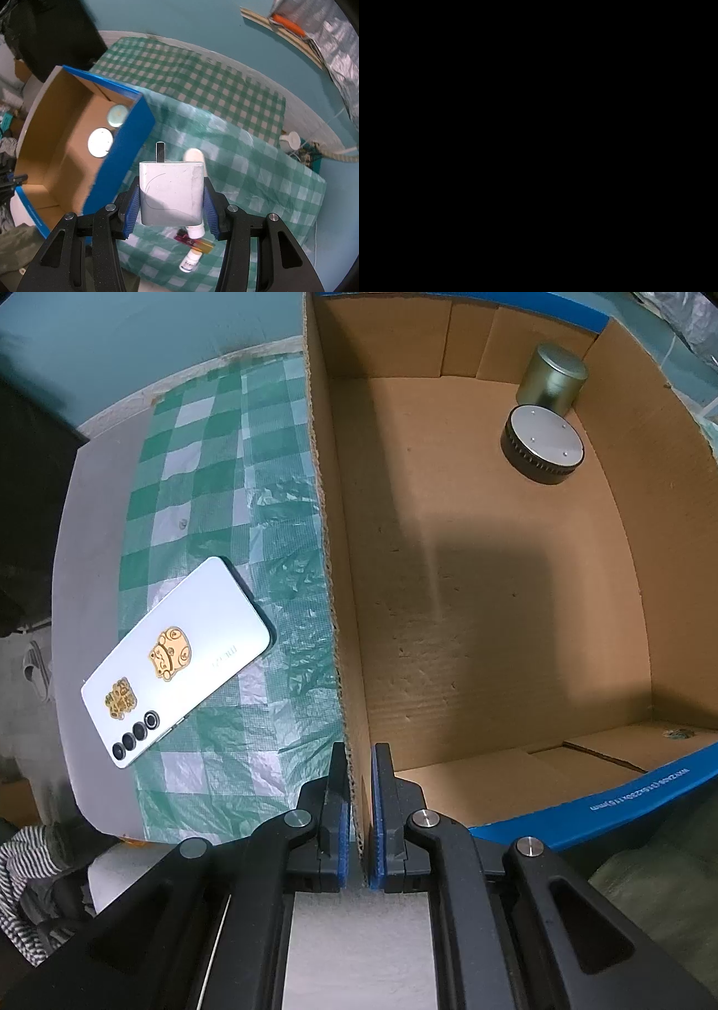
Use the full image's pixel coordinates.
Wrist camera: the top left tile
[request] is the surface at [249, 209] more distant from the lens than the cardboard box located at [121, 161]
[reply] yep
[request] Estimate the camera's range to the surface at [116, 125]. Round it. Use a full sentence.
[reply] The estimated depth of the surface at [116, 125] from the camera is 8 inches.
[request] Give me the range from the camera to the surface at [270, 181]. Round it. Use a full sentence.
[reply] From the viewpoint of this photo, the surface at [270, 181] is 10 inches away.
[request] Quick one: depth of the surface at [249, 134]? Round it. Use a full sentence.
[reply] The surface at [249, 134] lies at roughly 11 inches from the camera.
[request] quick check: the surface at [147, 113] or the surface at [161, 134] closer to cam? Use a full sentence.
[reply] In this photo, of the surface at [147, 113] and the surface at [161, 134], the one closer to the camera is the surface at [147, 113].
